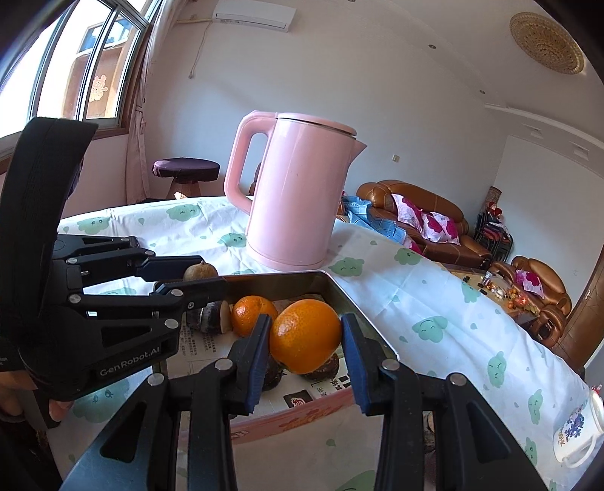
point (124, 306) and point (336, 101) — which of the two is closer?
point (124, 306)

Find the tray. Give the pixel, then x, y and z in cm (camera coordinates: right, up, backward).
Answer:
(341, 292), at (4.2, -3.7, -25.7)

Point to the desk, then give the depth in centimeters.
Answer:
[433,302], 32.9 centimeters

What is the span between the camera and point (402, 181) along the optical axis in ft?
8.948

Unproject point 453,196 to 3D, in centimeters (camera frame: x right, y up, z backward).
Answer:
(237.9, 101.6, -304.8)

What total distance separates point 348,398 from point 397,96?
3.069 metres

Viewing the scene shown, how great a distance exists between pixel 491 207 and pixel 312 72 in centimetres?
352.0

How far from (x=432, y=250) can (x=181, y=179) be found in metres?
2.430

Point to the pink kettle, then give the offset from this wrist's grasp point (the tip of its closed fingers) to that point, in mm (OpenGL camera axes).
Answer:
[298,188], offset (-10, 132, -171)

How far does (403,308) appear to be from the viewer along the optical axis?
0.334 metres

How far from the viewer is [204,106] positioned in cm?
174.4

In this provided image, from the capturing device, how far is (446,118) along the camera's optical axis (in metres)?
2.370

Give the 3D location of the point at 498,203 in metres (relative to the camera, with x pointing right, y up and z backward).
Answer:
(3.618, 1.072, -3.117)

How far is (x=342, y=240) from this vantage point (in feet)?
1.419

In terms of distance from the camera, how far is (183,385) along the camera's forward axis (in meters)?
0.067

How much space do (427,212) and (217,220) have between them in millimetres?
2833

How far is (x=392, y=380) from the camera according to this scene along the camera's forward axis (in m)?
0.068

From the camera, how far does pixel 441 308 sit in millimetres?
320

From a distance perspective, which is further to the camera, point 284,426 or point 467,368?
point 467,368

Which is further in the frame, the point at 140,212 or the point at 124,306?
the point at 140,212
